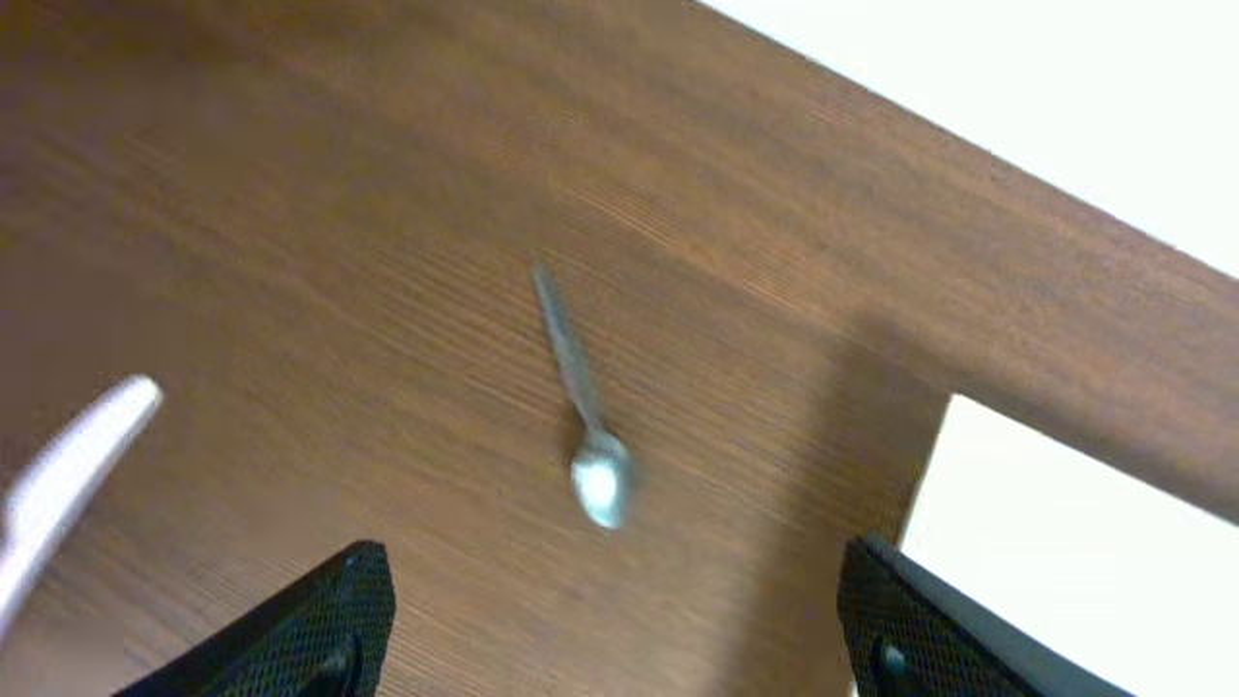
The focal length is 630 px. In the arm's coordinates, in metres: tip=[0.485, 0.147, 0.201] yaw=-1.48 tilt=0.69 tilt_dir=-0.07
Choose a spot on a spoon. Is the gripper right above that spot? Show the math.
Spoon: at (601, 479)
Going straight down, the gripper lands at: (561, 516)
Error right in the picture ~ 0.018 m
Error up in the picture ~ 0.016 m
Picture right, in the arm's axes = (cos(yaw), sin(yaw)) = (cos(-1.48), sin(-1.48)) = (0.091, -0.996)
Picture up, in the arm's axes = (-sin(yaw), cos(yaw)) = (0.996, 0.091)
Move = error right * picture right + error up * picture up = 0.018 * (0.091, -0.996) + 0.016 * (0.996, 0.091) = (0.018, -0.016) m
New position = tip + move = (0.485, 0.147) + (0.018, -0.016) = (0.503, 0.131) m
Distance to move = sqrt(0.018**2 + (-0.016)**2) = 0.024 m
Lined up (within 0.02 m)? 0.024 >= 0.02, so no
